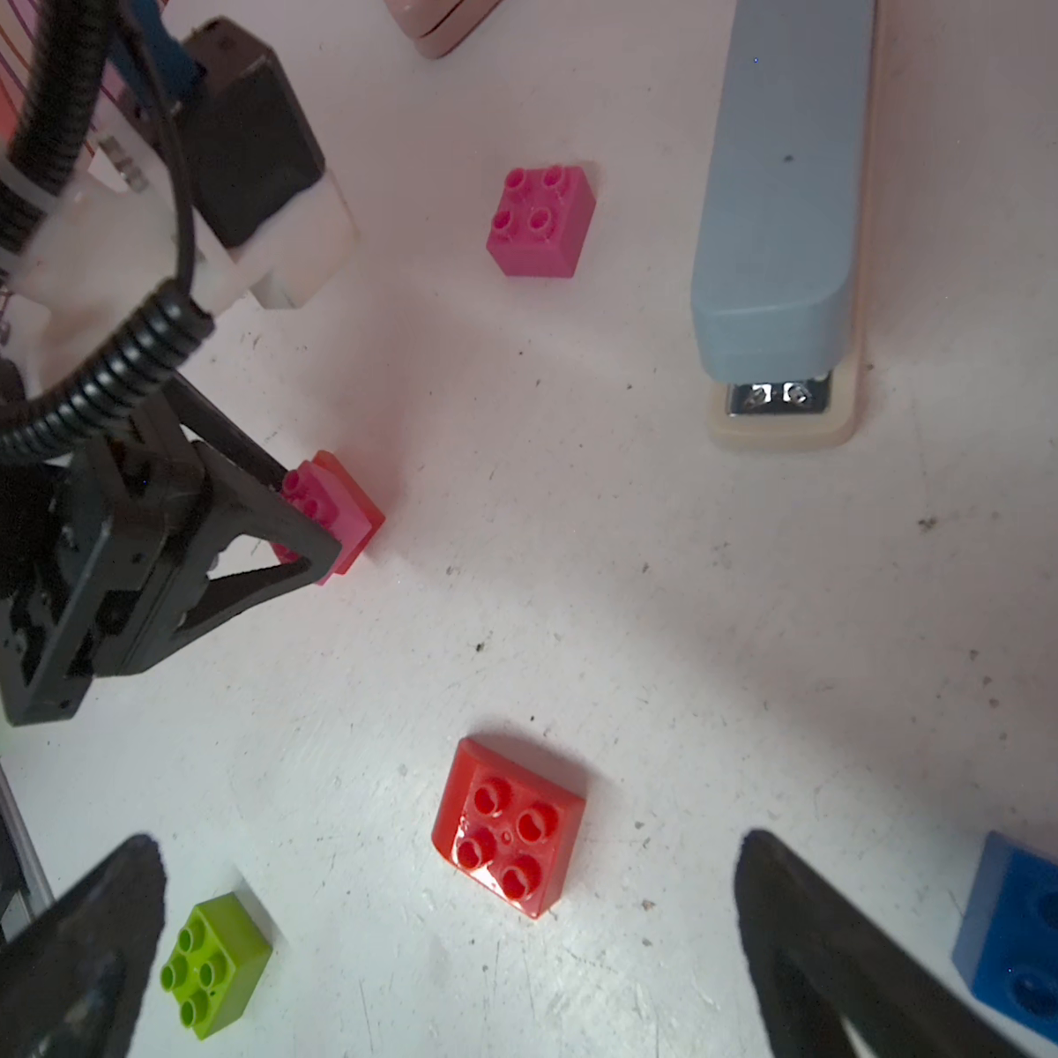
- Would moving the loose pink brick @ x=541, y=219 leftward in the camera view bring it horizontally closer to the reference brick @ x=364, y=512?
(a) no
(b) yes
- b
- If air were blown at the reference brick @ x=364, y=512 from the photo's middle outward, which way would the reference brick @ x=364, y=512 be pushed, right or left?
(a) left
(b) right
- a
